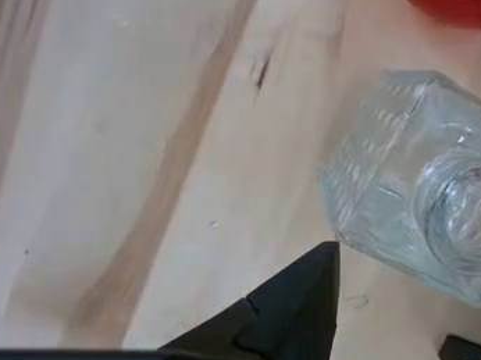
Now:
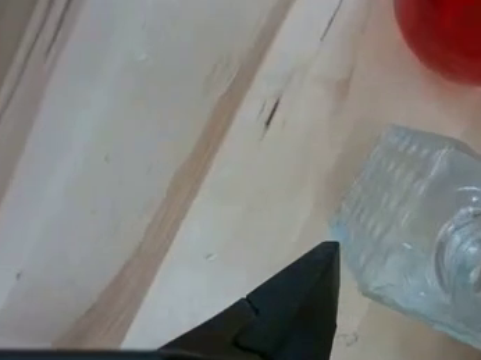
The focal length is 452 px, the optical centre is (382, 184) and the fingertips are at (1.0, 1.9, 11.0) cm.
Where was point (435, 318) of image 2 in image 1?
[422, 270]
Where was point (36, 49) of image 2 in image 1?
[18, 20]
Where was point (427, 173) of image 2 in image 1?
[407, 110]
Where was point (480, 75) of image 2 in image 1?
[478, 16]
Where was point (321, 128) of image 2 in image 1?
[316, 83]
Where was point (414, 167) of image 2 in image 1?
[396, 106]
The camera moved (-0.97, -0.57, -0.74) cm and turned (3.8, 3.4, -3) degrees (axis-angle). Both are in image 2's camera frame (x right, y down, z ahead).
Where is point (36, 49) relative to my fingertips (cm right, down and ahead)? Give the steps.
In image 1: (18, 20)
Lens distortion: small
Without the rotation = (18, 20) rotated by (-3.8, -3.4, 3) degrees = (-10, 26)
Shift in x = -10 - 36 = -46 px
Pixels from centre = -10 - 382 = -392 px
Depth = (focal length × move right - pixels from centre × move ahead) / shift = (452 × (-0.97) - (-392) × (-0.74)) / (-46) = (-438.44 - 290.08) / (-46) = -728.52 / (-46) = 15.8 cm
Right of the camera ≈ -12.3 cm
Down from the camera ≈ -4.8 cm
From the fingertips = (right, down, depth) - fingertips = (-12.3, -4.8, 15.8) - (1.0, 1.9, 11.0) = (-13.3, -6.7, 4.8) cm
Between the fingers? no
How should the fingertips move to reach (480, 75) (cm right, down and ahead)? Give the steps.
In image 1: (478, 16)
Lens distortion: small
Without the rotation = (478, 16) rotated by (-3.8, -3.4, 3) degrees = (456, 55)
Shift in x = 456 - 480 = -24 px
Pixels from centre = 456 - 382 = 74 px
Depth = (focal length × move right - pixels from centre × move ahead) / shift = (452 × (-0.97) - 74 × (-0.74)) / (-24) = (-438.44 - (-54.76)) / (-24) = -383.68 / (-24) = 16.0 cm
Right of the camera = (x - centre x) × depth / focal length = (480 - 382) × 16.0 / 452 = 3.5 cm
Down from the camera = (y - centre y) × depth / focal length = (75 - 184) × 16.0 / 452 = -3.9 cm
From the fingertips = (right, down, depth) - fingertips = (3.5, -3.9, 16.0) - (1.0, 1.9, 11.0) = (2.5, -5.8, 5.0) cm
Between the fingers? no
